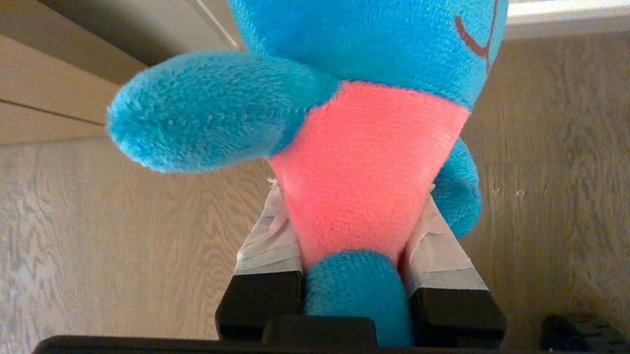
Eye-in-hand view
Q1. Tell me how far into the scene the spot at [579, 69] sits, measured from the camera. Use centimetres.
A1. 54.3 centimetres.

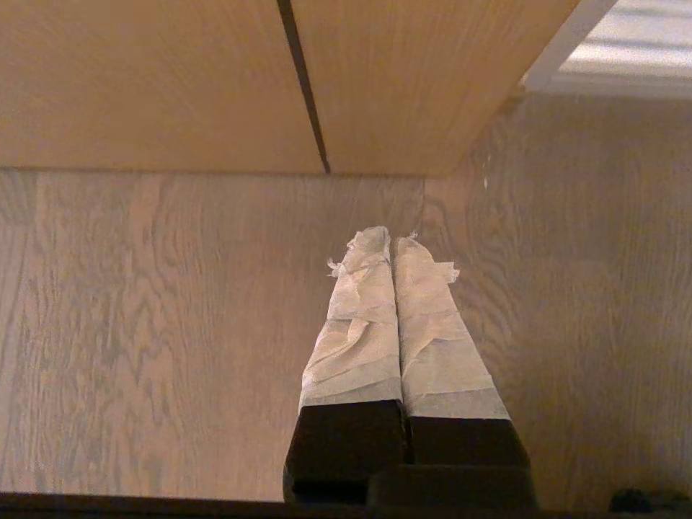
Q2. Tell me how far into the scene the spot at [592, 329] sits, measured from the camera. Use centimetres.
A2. 59.4 centimetres.

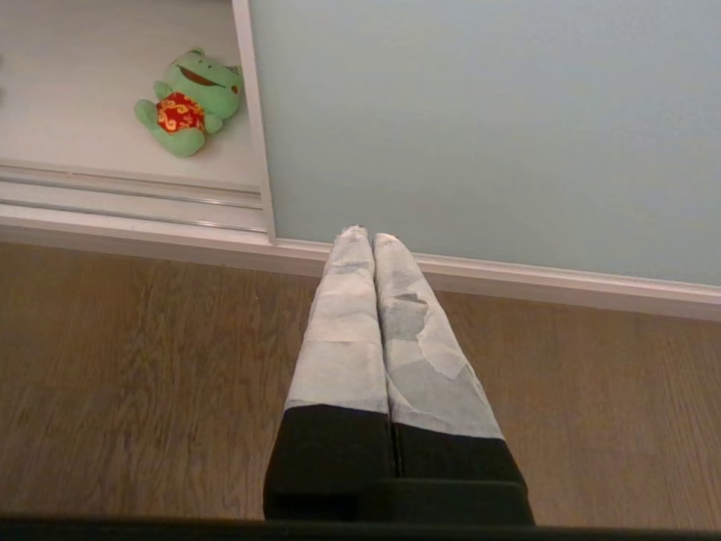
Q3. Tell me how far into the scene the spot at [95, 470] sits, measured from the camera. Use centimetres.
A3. 59.9 centimetres.

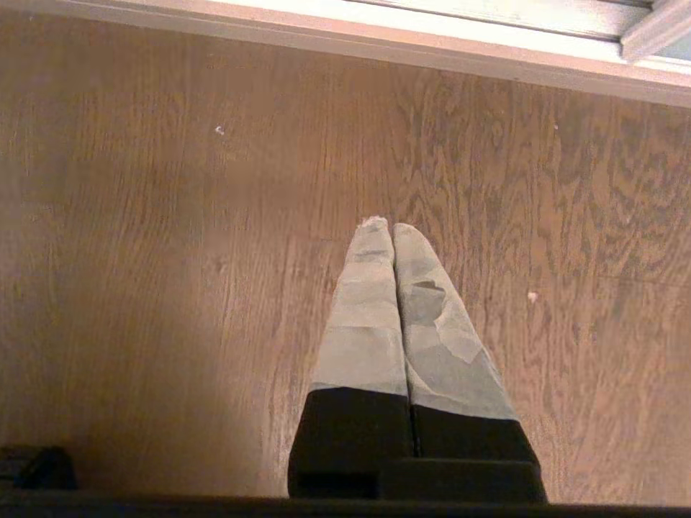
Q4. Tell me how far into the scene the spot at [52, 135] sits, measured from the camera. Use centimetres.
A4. 53.2 centimetres.

